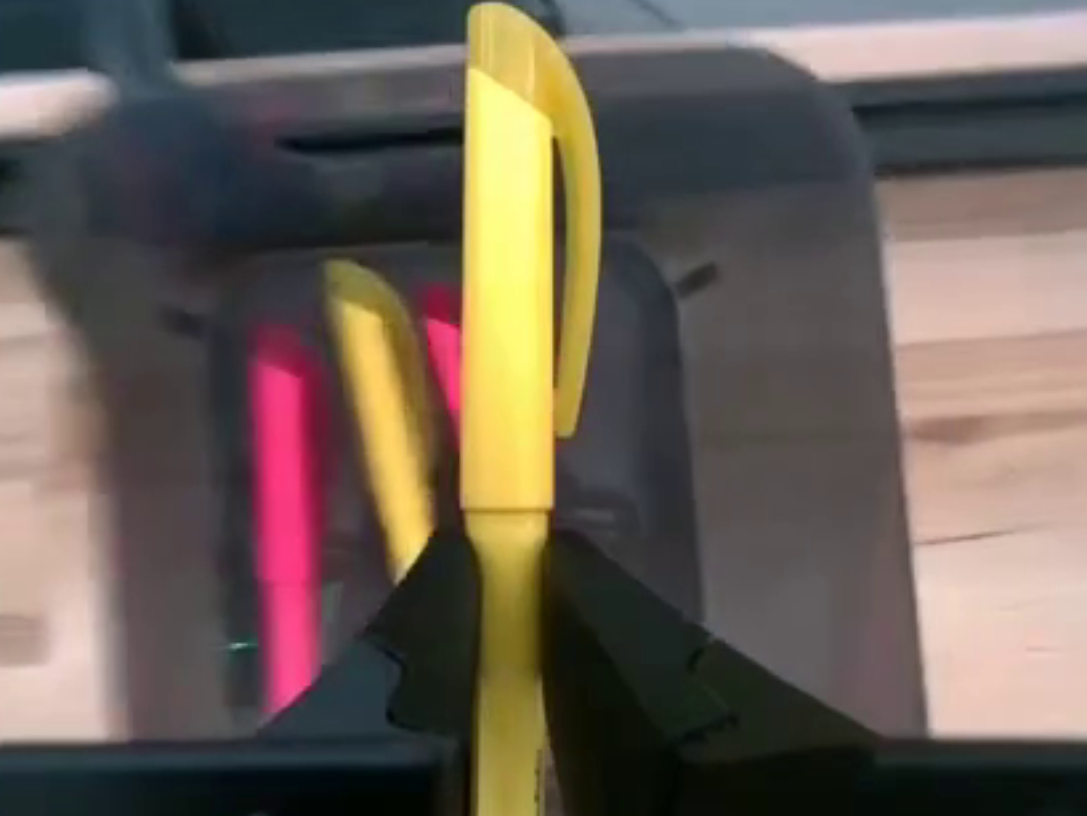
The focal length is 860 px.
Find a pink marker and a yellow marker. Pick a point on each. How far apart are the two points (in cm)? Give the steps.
Pink marker: at (283, 368), depth ≈ 21.2 cm
Yellow marker: at (378, 344), depth ≈ 20.9 cm
Gap in the image plane ≈ 2.4 cm
Depth gap = 21.2 - 20.9 = 0.3 cm
Distance = √(gap in the image plane² + depth gap²) = √(2.4² + 0.3²) = 2.4 cm
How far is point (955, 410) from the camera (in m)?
0.224
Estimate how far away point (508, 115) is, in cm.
10.3
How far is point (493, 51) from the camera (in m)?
0.104
